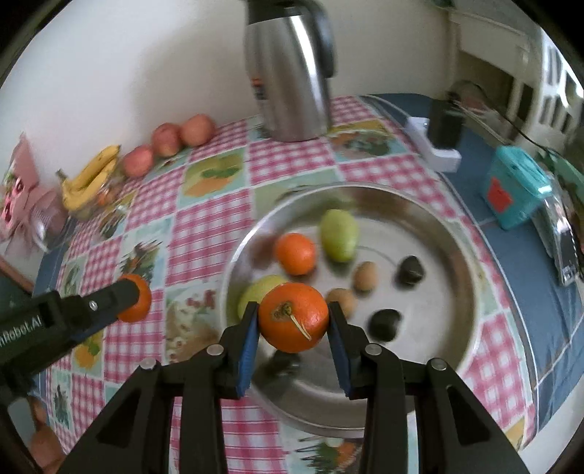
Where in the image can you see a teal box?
(515, 188)

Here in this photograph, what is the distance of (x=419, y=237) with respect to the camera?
7.99 inches

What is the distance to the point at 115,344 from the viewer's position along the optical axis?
0.212 meters

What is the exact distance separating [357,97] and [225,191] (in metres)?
0.371

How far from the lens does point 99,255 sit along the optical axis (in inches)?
12.09

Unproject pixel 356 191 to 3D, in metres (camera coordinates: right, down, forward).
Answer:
(0.069, -0.063, 0.225)

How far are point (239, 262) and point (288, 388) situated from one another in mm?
123

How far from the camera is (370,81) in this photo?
38.3cm

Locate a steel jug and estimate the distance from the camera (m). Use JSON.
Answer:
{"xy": [292, 73], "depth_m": 0.243}

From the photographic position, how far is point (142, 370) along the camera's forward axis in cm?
5.9

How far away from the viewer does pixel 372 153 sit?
0.292 m

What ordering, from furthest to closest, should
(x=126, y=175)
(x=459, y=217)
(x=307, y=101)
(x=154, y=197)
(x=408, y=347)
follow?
1. (x=126, y=175)
2. (x=154, y=197)
3. (x=307, y=101)
4. (x=459, y=217)
5. (x=408, y=347)

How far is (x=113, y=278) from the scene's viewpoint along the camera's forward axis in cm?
27.0

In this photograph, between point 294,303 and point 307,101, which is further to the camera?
point 307,101

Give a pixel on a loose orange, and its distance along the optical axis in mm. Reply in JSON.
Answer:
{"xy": [296, 253], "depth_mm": 196}

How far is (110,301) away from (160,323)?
0.146 meters

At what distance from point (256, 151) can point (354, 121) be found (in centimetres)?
18.8

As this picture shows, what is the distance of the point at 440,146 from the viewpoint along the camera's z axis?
23.4 cm

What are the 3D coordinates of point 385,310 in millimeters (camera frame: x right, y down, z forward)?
(78, 49, 168)

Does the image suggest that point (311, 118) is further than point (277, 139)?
No
